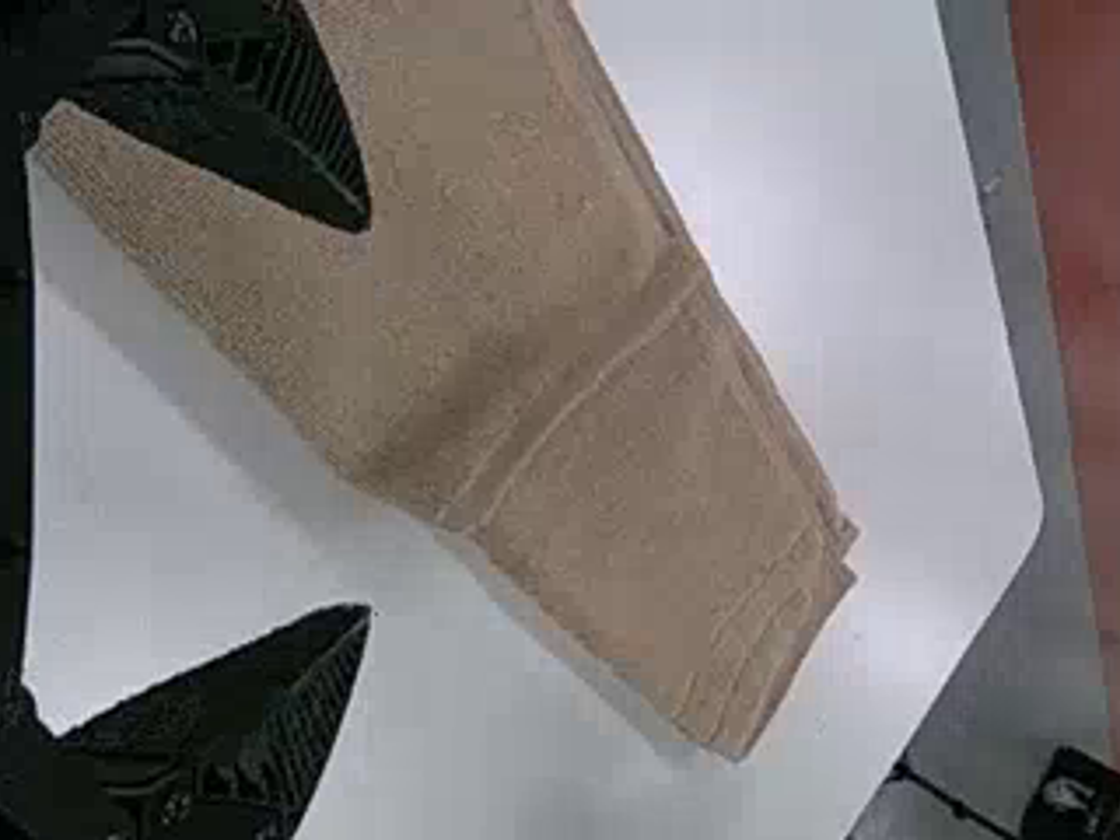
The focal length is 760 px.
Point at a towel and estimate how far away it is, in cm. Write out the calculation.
Position in the image: (495, 348)
Edges: (350, 481), (655, 182)
Apparent size = sqrt((655 - 350)**2 + (481 - 182)**2) = 427 px
Physical size ~ 17.8 cm
Distance = focal length * physical size / apparent size = 760 * 17.8 / 427 = 31.7 cm
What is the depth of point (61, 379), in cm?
22.3
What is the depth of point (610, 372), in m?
0.34
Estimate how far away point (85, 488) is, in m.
0.23
